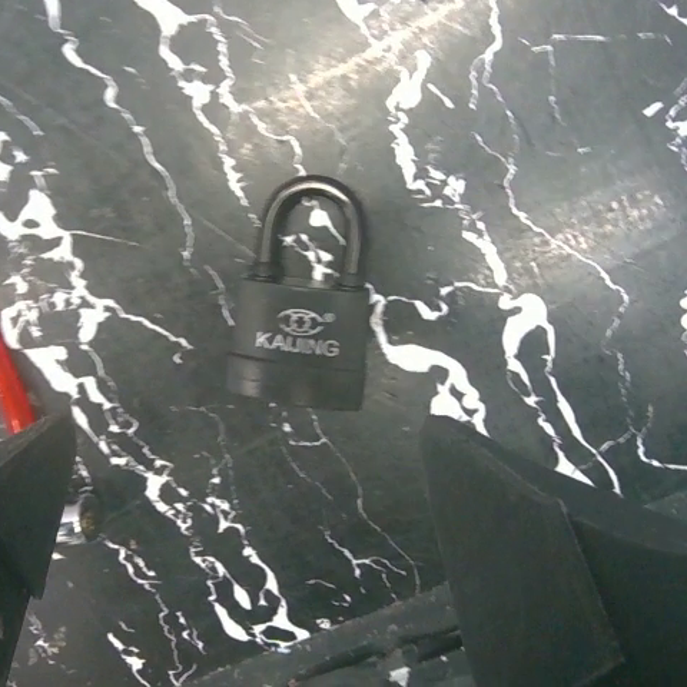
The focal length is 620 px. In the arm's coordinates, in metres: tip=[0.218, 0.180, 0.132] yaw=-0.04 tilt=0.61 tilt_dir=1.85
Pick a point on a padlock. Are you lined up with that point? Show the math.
Padlock: at (298, 349)
Going straight down, the gripper lands at: (300, 328)
Gap right in the picture: about -0.001 m
Gap up in the picture: about -0.008 m
Picture right, in the arm's axes = (cos(yaw), sin(yaw)) = (cos(-0.04), sin(-0.04)) = (0.999, -0.040)
Picture up, in the arm's axes = (-sin(yaw), cos(yaw)) = (0.040, 0.999)
Move = gap right * picture right + gap up * picture up = -0.001 * (0.999, -0.040) + (-0.008) * (0.040, 0.999) = (-0.001, -0.008) m
New position = tip + move = (0.218, 0.180) + (-0.001, -0.008) = (0.217, 0.172) m
Length of the move = sqrt((-0.001)^2 + (-0.008)^2) = 0.008 m
Lined up (within 0.02 m)? 0.008 < 0.02, so yes
